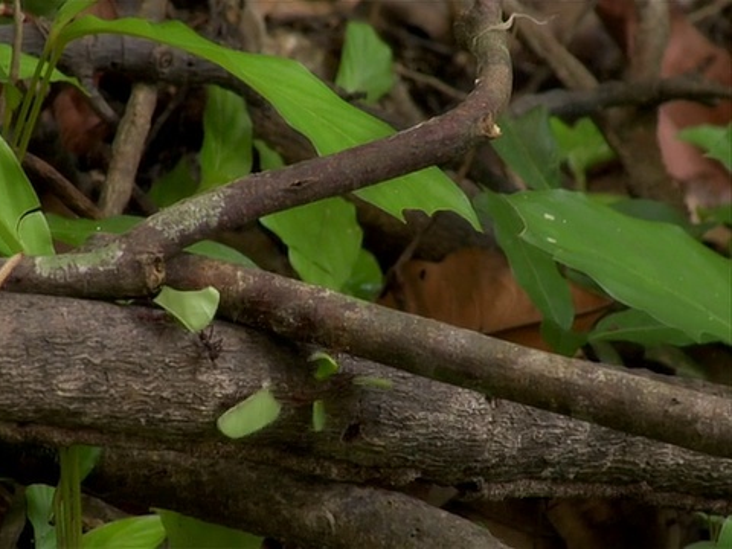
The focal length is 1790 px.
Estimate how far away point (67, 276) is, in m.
0.412
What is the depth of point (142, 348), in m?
0.411
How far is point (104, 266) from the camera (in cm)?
41.2
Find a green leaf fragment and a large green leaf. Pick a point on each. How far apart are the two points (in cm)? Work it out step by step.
Green leaf fragment: at (189, 305), depth ≈ 40.5 cm
Large green leaf: at (298, 107), depth ≈ 47.9 cm
Difference in the image plane ≈ 5.8 cm
Depth difference = 47.9 - 40.5 = 7.4 cm
Distance = sqrt(difference in the image plane^2 + depth difference^2) = sqrt(5.8^2 + 7.4^2) = 9.4 cm
